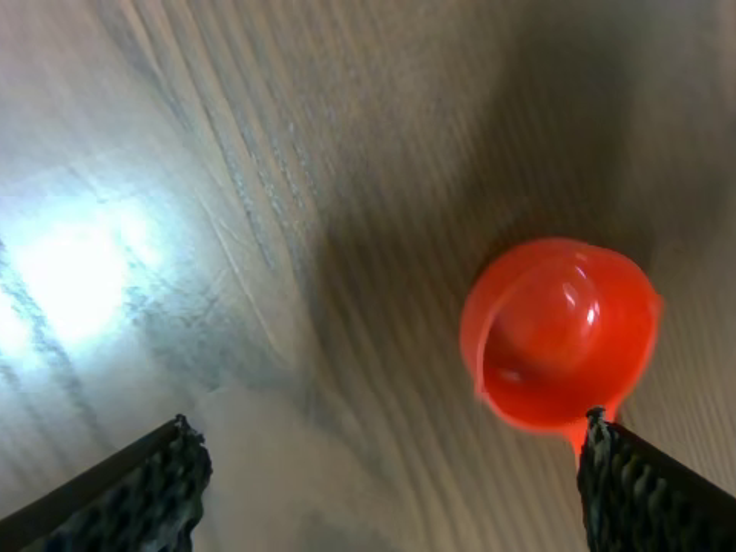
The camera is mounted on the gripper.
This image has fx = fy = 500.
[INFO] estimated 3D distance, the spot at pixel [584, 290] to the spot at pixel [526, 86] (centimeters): 7.5
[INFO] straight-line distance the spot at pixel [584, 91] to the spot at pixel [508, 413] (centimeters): 11.9
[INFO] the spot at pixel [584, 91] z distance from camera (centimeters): 17.6
